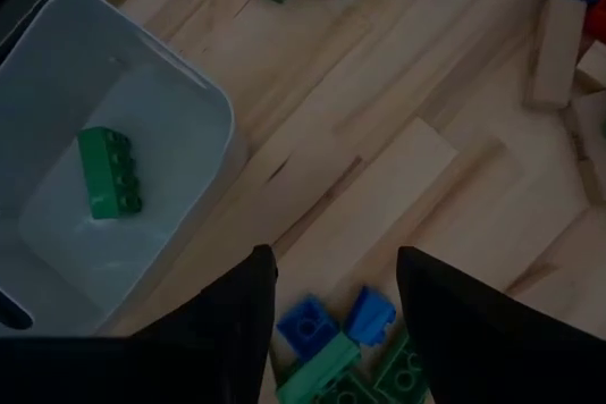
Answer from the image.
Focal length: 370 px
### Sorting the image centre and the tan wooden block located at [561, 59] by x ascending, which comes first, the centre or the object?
the centre

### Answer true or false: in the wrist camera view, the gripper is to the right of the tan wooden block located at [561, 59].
false

